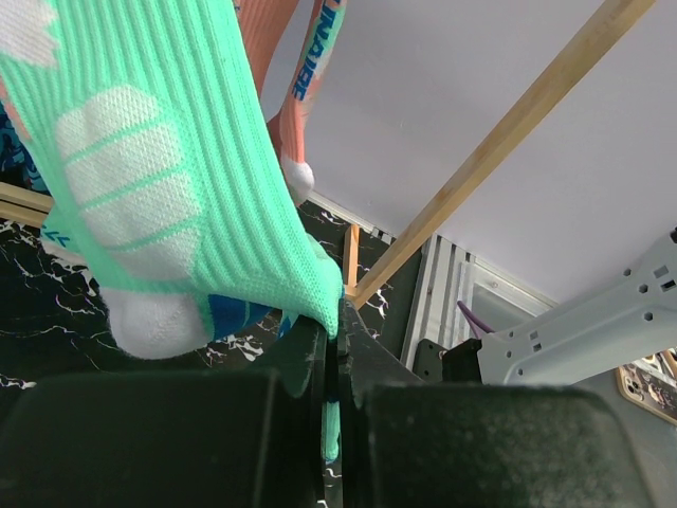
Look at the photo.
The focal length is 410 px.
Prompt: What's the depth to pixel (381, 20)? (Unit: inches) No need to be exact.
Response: 19 in

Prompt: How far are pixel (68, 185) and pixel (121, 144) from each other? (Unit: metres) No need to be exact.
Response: 0.02 m

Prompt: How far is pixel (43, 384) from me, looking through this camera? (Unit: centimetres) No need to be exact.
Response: 3 cm

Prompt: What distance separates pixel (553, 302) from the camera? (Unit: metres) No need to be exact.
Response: 0.75 m

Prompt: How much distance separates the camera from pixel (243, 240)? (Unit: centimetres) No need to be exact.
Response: 11 cm

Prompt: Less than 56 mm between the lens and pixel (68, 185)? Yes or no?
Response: no

